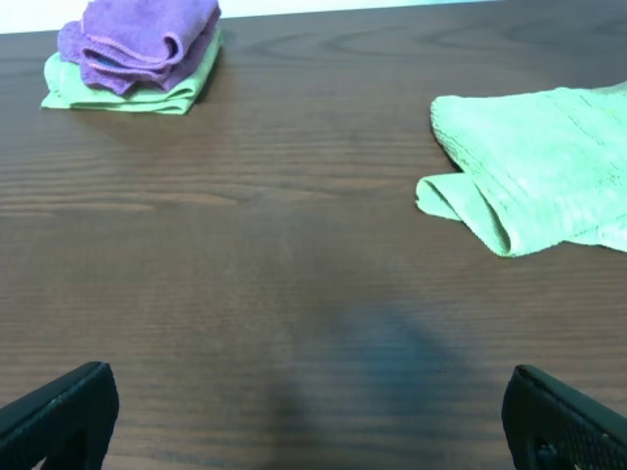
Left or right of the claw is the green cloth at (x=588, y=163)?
Right

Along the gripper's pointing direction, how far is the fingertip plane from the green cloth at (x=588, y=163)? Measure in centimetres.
25.2 cm

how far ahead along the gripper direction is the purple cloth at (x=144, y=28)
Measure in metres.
0.334 m

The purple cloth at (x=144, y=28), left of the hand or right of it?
Left

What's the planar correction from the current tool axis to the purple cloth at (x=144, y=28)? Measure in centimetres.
13.8 cm left / 7.4 cm up

